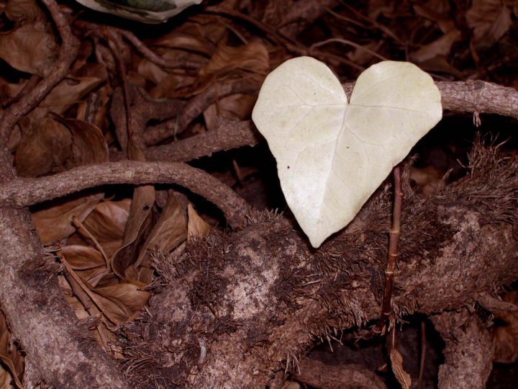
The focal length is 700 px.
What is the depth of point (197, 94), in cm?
32.0
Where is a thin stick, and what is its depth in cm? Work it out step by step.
Position in the image: (391, 253)
Edge pixels: (383, 332), (398, 166)
Span in the image = sqrt((398 - 383)^2 + (332 - 166)^2) = 167 px
Real span: about 5.6 cm
Depth = focal length * real span / span in the image = 700 * 5.6 / 167 = 23.5 cm
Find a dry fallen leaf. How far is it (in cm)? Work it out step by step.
Position in the image: (160, 238)
Edge pixels: (136, 279), (181, 206)
Span in the image = sqrt((181 - 136)^2 + (279 - 206)^2) = 86 px
Real span: about 3.3 cm
Depth = focal length * real span / span in the image = 700 * 3.3 / 86 = 26.9 cm
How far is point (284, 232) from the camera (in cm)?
24.7
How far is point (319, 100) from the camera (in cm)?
22.0
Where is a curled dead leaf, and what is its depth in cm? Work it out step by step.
Position in the image: (196, 225)
Edge pixels: (188, 204), (201, 237)
Span in the image = sqrt((201 - 188)^2 + (237 - 204)^2) = 35 px
Real span: about 1.3 cm
Depth = focal length * real span / span in the image = 700 * 1.3 / 35 = 26.0 cm
